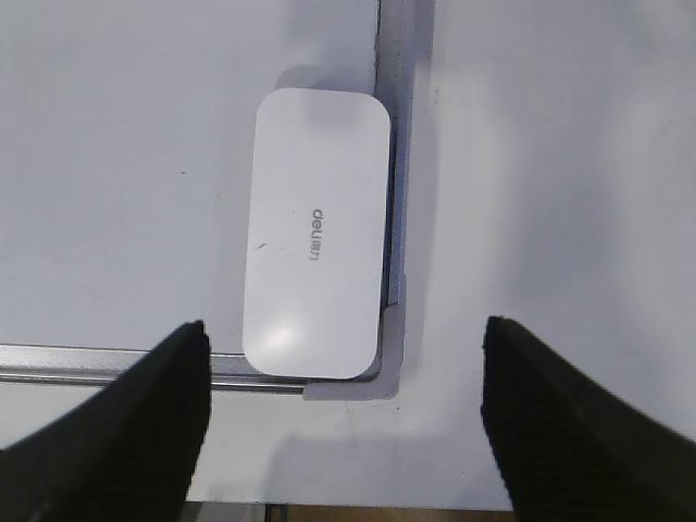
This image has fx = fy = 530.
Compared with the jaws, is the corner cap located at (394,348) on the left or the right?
right
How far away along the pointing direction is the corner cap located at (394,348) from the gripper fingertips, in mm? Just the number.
121
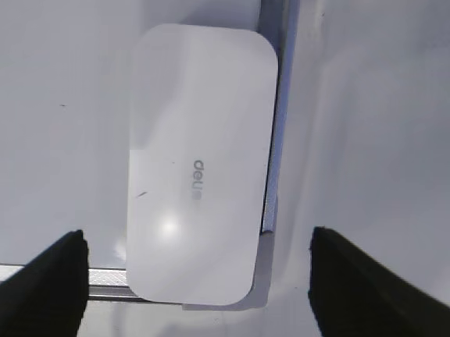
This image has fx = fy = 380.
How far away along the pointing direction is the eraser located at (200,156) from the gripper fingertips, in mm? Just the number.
56
